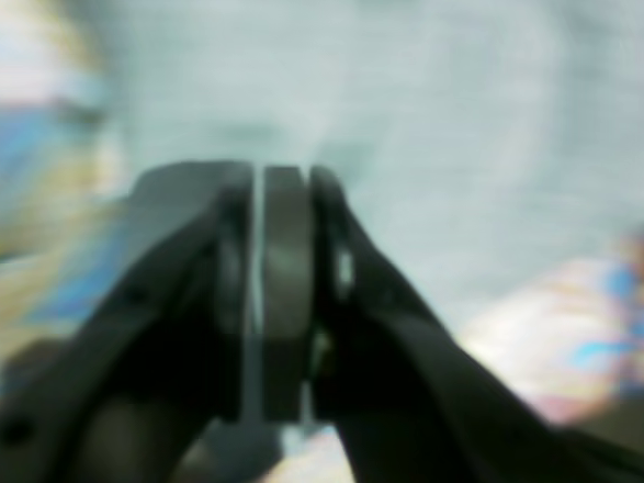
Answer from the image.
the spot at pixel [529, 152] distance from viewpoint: 0.232 m.
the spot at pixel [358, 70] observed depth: 0.211 m.
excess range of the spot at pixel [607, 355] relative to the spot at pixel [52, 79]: 0.065 m.
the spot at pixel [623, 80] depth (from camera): 0.246 m.
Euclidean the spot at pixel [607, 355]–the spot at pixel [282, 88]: 0.162 m.
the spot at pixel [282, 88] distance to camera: 0.202 m.
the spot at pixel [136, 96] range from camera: 0.184 m.
